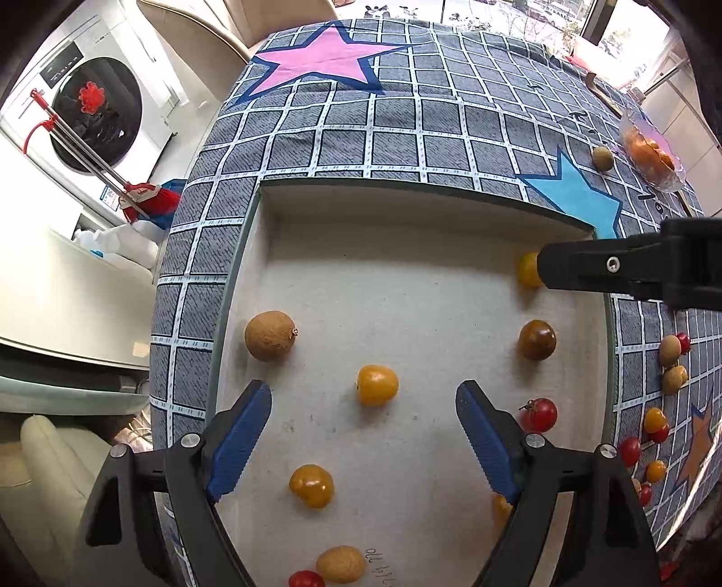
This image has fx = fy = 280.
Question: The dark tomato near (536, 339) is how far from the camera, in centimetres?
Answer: 12.4

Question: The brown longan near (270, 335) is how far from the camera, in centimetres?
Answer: 12.5

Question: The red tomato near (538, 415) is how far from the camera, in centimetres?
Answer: 11.6

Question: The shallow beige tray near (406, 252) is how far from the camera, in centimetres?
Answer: 15.6

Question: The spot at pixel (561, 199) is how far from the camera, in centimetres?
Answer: 16.7

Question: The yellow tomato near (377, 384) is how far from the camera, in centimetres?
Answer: 12.3

